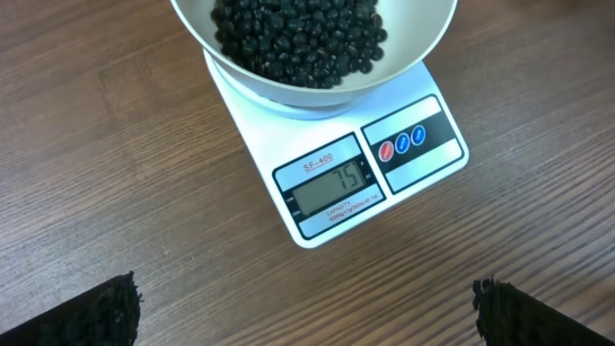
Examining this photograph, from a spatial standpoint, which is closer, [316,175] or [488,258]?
[316,175]

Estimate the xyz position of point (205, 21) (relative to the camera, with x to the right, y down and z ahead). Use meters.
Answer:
(-0.065, -0.097, 0.235)

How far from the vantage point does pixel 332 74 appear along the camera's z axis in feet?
0.822

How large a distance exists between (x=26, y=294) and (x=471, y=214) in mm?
325

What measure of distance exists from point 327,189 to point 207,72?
0.134 m

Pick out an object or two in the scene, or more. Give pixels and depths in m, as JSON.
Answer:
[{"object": "scale", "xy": [406, 175], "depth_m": 0.271}, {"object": "lit display", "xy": [333, 185], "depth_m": 0.262}, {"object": "beads", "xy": [298, 23], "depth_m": 0.246}]

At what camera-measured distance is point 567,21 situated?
331 mm

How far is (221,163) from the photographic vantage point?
277mm

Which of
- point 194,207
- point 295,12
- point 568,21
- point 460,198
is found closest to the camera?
point 295,12

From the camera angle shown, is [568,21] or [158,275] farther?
[568,21]

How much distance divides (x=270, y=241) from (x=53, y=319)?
0.204m

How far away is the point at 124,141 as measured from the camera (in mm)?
274

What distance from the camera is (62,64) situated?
0.280m

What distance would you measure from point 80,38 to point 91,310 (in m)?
0.279

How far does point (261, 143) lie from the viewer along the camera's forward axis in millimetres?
259

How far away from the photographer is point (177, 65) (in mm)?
288

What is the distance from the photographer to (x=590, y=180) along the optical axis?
0.997ft

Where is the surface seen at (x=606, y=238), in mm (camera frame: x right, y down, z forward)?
(249, 54, 296)
